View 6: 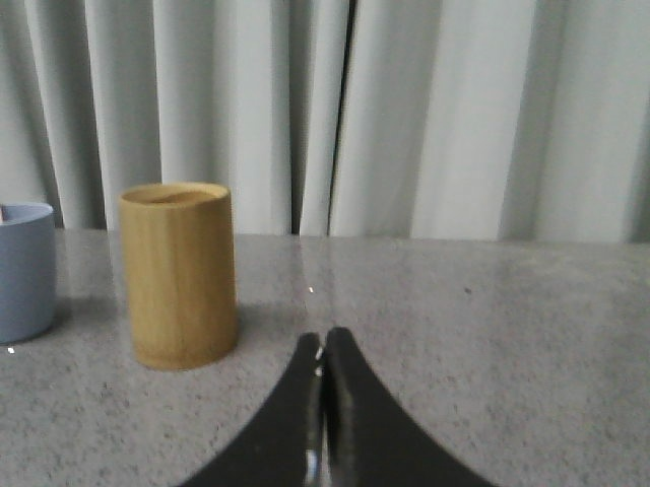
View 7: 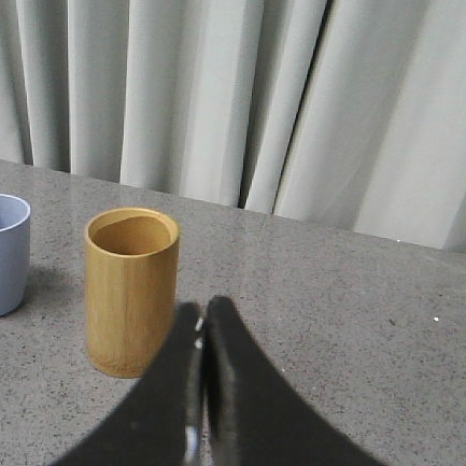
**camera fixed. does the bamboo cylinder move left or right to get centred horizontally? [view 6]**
Right.

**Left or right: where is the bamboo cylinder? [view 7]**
Left.

